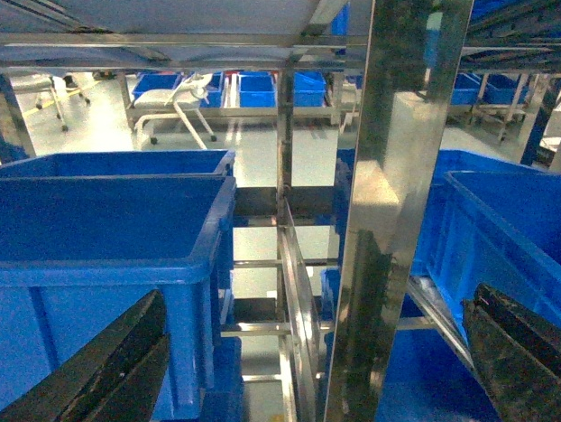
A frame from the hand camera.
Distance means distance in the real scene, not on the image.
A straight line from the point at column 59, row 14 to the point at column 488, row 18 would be 40.6 cm long.
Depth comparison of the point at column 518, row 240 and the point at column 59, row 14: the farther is the point at column 518, row 240.
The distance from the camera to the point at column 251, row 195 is 99.8 cm.
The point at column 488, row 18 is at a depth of 38.6 cm.
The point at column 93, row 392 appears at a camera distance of 6.8 cm.
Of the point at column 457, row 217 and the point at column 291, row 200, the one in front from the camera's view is the point at column 457, row 217.
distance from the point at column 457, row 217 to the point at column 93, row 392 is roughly 48.8 cm
